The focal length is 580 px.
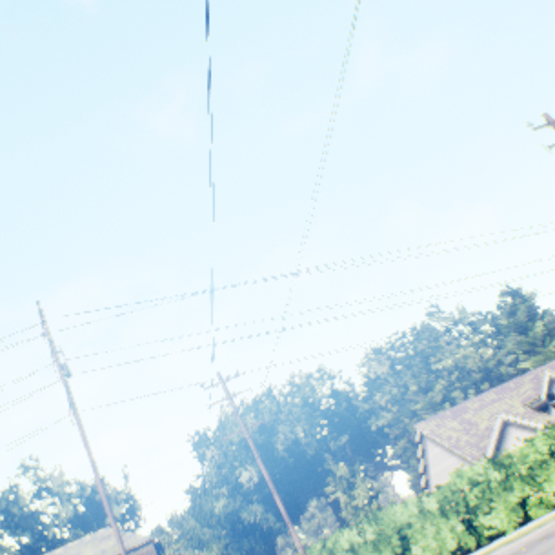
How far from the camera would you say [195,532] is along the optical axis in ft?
244

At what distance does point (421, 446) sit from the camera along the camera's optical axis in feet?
154

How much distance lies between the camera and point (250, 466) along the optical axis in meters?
71.3

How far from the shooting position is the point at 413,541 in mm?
27379

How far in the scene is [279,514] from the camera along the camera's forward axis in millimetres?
74278

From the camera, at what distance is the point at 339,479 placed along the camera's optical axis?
169 ft

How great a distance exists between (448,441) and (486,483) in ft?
48.0

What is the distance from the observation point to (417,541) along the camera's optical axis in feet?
89.2

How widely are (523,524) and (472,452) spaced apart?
36.8 ft

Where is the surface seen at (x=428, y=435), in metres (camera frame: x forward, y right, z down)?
(44.67, 10.82, 11.95)

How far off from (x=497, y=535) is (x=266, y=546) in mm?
48086

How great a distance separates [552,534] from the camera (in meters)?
22.8

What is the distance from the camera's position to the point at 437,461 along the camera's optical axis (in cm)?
4568

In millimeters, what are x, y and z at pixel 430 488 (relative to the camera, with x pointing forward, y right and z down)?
(48371, 11919, 17242)

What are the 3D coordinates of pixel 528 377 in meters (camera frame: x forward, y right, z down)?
(48.83, 19.35, 8.14)
